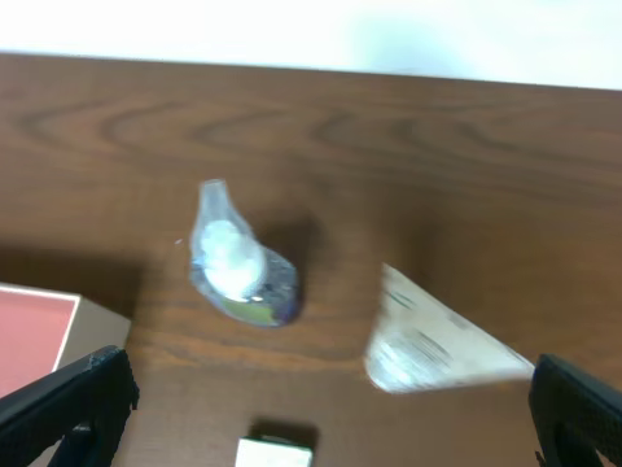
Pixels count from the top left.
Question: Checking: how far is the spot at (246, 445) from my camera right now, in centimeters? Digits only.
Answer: 33.1

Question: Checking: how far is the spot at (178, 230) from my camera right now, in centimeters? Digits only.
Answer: 43.0

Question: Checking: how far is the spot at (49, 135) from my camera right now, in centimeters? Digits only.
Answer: 47.8

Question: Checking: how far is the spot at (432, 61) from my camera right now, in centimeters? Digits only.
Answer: 47.3

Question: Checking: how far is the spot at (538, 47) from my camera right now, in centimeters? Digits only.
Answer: 43.9

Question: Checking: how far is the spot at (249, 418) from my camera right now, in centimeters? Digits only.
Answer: 36.1

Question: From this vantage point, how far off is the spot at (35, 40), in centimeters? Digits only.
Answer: 50.4

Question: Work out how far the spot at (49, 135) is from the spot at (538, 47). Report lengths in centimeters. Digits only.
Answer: 54.6

